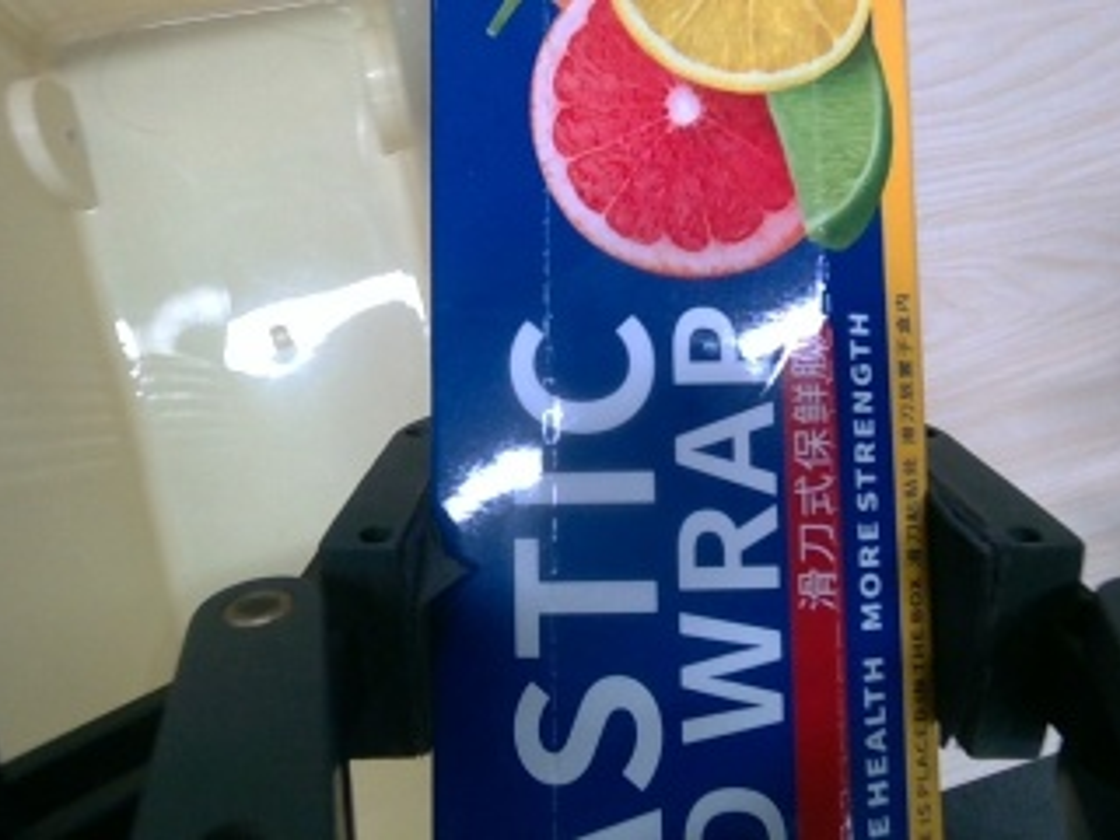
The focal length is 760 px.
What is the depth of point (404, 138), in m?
0.341
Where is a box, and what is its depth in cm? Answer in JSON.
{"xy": [677, 341], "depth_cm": 8.2}
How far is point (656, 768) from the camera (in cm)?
7.7
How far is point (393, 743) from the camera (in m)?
0.076
